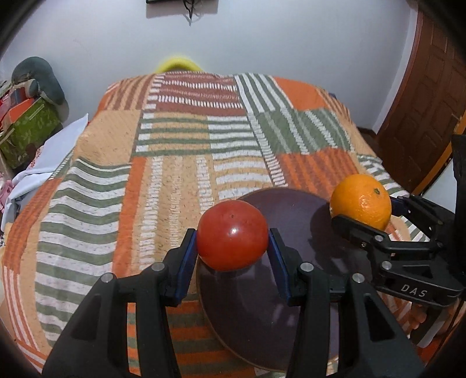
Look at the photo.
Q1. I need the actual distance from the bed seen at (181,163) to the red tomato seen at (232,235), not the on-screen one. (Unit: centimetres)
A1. Roughly 17.2 centimetres in a straight line.

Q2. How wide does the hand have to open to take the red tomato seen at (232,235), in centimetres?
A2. Probably around 4.5 centimetres.

